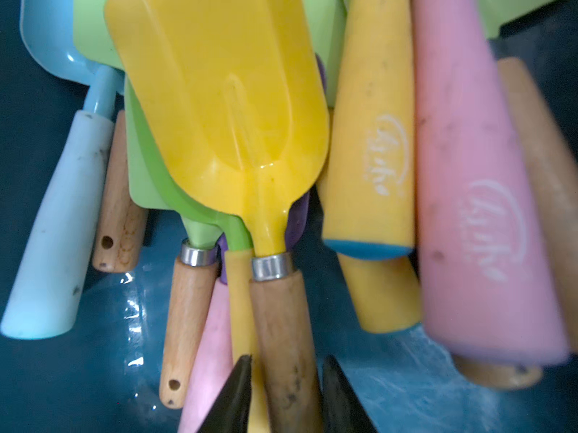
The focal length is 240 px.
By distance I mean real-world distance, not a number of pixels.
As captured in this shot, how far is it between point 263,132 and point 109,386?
18.7 centimetres

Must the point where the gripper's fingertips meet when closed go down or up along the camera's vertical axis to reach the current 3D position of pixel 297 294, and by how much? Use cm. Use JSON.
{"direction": "up", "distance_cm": 2.2}

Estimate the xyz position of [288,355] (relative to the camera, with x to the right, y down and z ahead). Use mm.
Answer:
(0, 44, 84)

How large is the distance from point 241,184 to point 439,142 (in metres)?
0.067

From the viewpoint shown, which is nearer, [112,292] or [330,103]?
[330,103]

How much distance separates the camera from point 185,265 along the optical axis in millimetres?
126

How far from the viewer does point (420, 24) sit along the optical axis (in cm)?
7.1

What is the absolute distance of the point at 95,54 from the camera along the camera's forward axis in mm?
119

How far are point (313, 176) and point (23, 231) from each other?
14.5 cm

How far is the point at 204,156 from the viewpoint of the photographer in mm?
94

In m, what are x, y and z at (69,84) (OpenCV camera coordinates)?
(-0.118, -0.067, 0.128)

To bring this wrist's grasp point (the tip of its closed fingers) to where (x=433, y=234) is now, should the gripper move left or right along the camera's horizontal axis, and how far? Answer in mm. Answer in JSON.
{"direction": "right", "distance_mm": 36}

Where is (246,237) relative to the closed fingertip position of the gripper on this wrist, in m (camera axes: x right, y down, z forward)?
(-0.018, -0.040, 0.003)

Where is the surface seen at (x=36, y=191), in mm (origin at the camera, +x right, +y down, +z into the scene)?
(-129, -12, 123)

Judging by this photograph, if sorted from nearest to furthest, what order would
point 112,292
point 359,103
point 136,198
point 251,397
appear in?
point 359,103 < point 251,397 < point 136,198 < point 112,292

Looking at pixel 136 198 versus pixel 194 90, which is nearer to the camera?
pixel 194 90

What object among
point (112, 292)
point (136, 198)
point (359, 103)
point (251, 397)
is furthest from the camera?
point (112, 292)

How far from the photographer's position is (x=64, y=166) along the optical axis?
0.117m

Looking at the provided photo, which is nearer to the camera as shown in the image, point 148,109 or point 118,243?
point 148,109

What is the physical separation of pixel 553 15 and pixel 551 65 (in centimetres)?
1.4

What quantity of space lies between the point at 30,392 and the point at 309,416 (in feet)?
0.500

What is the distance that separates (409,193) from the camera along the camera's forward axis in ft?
0.215

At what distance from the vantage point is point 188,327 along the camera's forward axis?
0.417 ft

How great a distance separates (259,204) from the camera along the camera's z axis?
3.59 inches

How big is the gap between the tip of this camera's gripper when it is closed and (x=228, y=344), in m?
0.039

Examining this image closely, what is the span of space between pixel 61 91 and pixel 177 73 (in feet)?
0.305

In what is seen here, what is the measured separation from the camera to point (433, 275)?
0.061m
